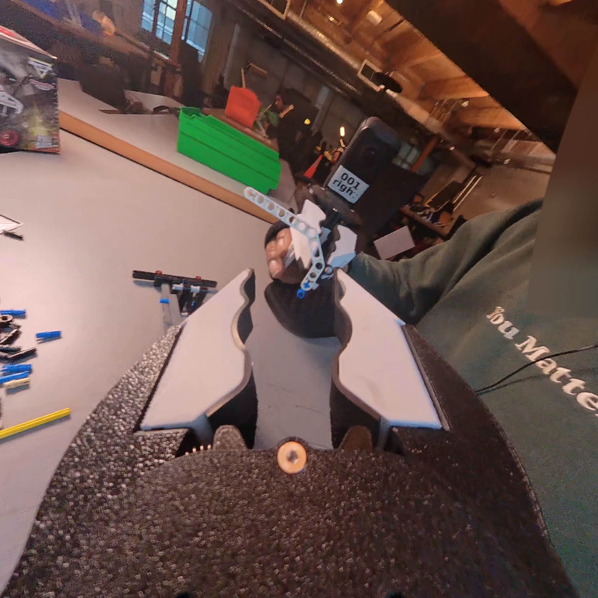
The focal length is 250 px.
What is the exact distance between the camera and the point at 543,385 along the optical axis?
0.660 ft

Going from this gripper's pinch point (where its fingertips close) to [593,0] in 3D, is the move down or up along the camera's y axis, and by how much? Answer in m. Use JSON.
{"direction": "up", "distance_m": 3.237}

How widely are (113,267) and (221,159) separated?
522 millimetres

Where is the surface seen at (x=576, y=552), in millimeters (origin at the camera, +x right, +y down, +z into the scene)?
(160, 146, 144)

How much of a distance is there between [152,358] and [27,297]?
0.259 m

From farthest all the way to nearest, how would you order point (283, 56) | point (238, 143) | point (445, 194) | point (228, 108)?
point (283, 56) > point (445, 194) > point (228, 108) > point (238, 143)

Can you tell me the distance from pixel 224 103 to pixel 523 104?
428.7cm

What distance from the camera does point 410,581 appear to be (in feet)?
0.124

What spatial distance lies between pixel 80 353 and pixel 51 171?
0.374 metres

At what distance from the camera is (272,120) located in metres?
3.493

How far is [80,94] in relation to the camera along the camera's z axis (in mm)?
667

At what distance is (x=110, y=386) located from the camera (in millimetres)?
209

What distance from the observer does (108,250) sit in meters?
0.329

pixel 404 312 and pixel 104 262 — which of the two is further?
pixel 404 312

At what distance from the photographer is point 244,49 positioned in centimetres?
456.1

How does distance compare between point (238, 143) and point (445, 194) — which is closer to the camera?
point (238, 143)

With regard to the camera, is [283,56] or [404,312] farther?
[283,56]

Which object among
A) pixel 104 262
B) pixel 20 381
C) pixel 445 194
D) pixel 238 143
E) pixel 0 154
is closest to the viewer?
pixel 20 381

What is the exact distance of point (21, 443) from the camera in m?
0.161

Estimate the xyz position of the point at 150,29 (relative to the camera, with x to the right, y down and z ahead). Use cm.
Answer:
(-205.1, -372.9, 347.5)

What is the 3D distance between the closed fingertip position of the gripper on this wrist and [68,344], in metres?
0.219

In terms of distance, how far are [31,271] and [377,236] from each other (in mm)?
3832

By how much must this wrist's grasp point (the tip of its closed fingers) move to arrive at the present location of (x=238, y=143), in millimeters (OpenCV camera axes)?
(-163, -405, 522)

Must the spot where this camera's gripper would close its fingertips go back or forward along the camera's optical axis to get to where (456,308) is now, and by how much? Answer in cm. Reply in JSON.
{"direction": "forward", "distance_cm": 16.7}

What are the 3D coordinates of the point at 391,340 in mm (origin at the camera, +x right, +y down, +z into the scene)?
(32, 15, 88)

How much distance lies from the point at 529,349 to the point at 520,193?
6.219 metres

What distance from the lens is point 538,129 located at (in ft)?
11.651
